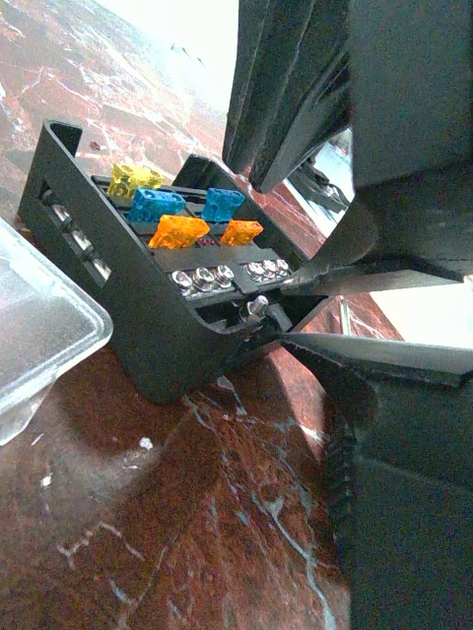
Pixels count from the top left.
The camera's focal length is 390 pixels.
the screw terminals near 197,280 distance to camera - 113 millimetres
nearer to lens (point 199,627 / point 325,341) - point 199,627
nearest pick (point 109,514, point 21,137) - point 109,514
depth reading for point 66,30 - 301 millimetres
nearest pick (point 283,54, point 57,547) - point 57,547
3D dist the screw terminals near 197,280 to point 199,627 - 81 millimetres
